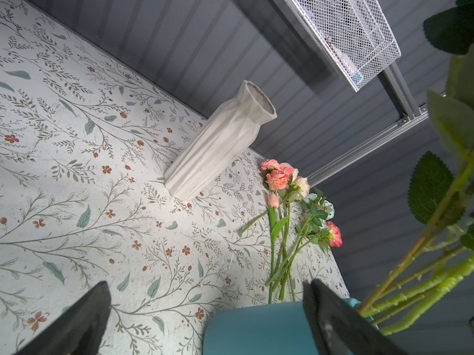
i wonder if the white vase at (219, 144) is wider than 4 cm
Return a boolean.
true
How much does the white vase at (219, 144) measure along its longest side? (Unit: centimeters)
24.5
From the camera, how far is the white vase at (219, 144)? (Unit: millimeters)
320
